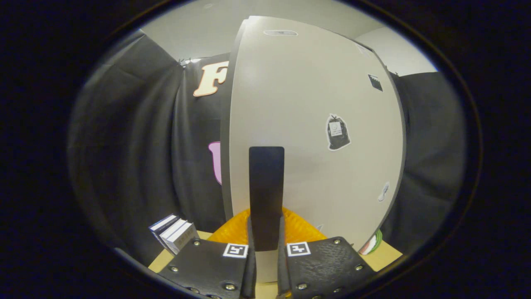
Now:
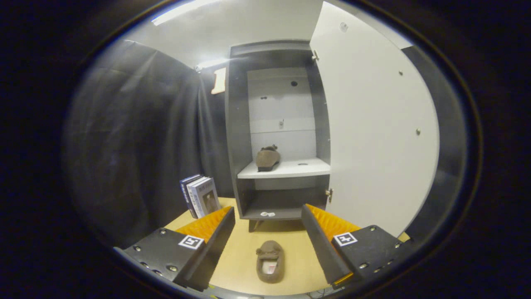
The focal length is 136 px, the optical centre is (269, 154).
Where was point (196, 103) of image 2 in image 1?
[171, 108]
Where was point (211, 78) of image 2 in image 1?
[197, 75]
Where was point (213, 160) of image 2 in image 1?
[191, 187]
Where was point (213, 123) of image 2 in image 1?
[191, 137]
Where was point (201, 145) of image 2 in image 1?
[174, 166]
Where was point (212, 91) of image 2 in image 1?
[195, 93]
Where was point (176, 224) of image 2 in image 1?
[160, 265]
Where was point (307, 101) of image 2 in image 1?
hidden
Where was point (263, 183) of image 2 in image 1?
hidden
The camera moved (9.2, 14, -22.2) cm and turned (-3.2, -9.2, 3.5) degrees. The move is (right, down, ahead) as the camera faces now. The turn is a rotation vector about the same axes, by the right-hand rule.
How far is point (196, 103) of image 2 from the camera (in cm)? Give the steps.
Match in image 1: (171, 108)
Lens distortion: too large to triangulate
Depth ≈ 85.6 cm
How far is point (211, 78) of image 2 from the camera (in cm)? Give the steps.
Match in image 1: (197, 75)
Lens distortion: too large to triangulate
Depth ≈ 86.4 cm
